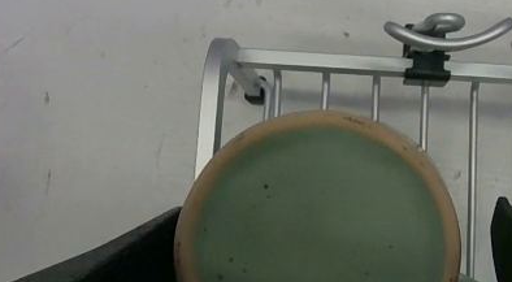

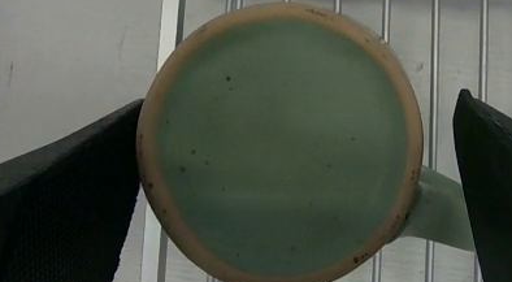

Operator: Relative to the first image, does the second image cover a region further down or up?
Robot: Down.
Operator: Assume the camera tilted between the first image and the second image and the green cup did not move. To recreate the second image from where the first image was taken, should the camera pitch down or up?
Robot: Down.
